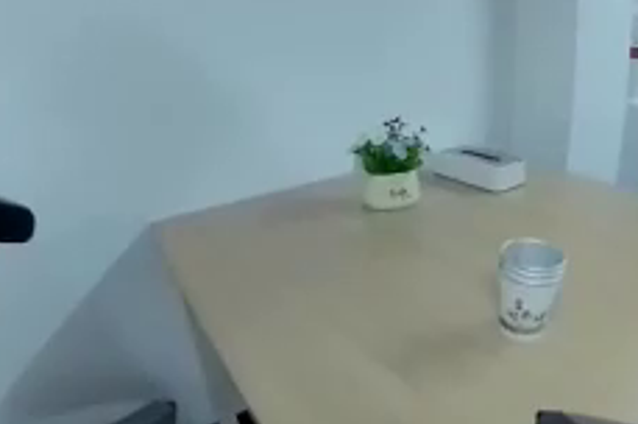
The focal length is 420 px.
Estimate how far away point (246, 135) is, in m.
1.010
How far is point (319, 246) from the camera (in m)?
0.772
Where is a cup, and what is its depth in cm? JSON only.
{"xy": [533, 283], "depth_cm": 46.1}
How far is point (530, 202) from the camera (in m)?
0.918
